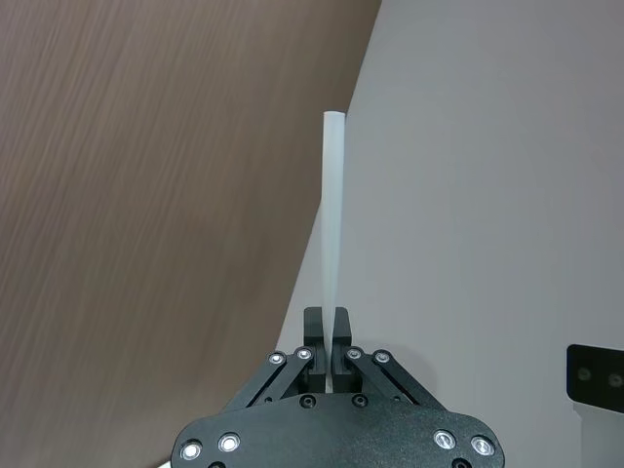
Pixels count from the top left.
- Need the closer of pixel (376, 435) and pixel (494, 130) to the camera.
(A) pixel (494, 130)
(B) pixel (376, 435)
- B
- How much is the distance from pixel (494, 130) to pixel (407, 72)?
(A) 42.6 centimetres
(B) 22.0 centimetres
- B
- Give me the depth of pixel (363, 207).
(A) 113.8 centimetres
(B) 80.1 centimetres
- B
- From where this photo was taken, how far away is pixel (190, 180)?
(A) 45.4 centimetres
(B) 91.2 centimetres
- A
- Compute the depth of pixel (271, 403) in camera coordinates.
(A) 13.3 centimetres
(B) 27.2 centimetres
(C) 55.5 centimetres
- A
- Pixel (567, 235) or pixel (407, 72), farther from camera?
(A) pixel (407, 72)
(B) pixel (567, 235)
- A
